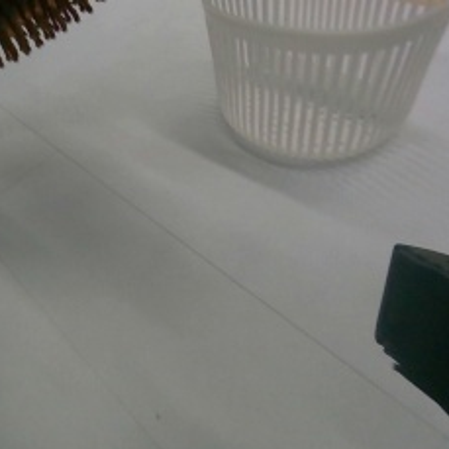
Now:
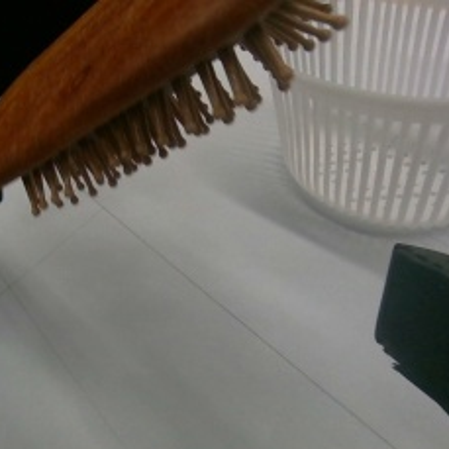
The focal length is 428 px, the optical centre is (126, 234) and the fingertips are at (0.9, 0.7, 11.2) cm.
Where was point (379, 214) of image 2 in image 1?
[293, 148]
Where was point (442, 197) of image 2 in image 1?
[343, 129]
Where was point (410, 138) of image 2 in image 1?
[315, 70]
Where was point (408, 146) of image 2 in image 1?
[314, 79]
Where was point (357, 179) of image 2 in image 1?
[275, 114]
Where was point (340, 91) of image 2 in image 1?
[263, 29]
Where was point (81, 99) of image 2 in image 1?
out of view
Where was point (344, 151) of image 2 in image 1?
[263, 88]
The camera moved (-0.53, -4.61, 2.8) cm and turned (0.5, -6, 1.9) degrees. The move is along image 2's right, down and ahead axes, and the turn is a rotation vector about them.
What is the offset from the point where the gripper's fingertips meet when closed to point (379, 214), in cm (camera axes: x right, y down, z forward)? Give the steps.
In image 1: (293, 148)
Lens distortion: small
Corrected for the turn = (293, 148) rotated by (-0.5, 6, -1.9) degrees = (344, 141)
Shift in y = 141 - 214 = -73 px
Pixels from centre = 141 - 234 = -93 px
Depth = (focal length · move down - pixels from centre · move ahead) / shift = (428 · (-4.61) - (-93) · 2.8) / (-73) = (-1973.08 - (-260.4)) / (-73) = -1712.68 / (-73) = 23.5 cm
Right of the camera = (x - centre x) · depth / focal length = (379 - 126) · 23.5 / 428 = 13.9 cm
Down from the camera = (y - centre y) · depth / focal length = (214 - 234) · 23.5 / 428 = -1.1 cm
Offset = (right, down, depth) - fingertips = (13.9, -1.1, 23.5) - (0.9, 0.7, 11.2) = (13.0, -1.8, 12.3) cm
Between the fingers? no
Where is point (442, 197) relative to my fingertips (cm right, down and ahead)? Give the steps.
In image 1: (343, 129)
Lens distortion: small
Corrected for the turn = (343, 129) rotated by (-0.5, 6, -1.9) degrees = (398, 118)
Shift in y = 118 - 197 = -79 px
Pixels from centre = 118 - 234 = -116 px
Depth = (focal length · move down - pixels from centre · move ahead) / shift = (428 · (-4.61) - (-116) · 2.8) / (-79) = (-1973.08 - (-324.8)) / (-79) = -1648.28 / (-79) = 20.9 cm
Right of the camera ≈ 15.6 cm
Down from the camera ≈ -1.9 cm
Offset = (right, down, depth) - fingertips = (15.6, -1.9, 20.9) - (0.9, 0.7, 11.2) = (14.7, -2.6, 9.7) cm
Between the fingers? no
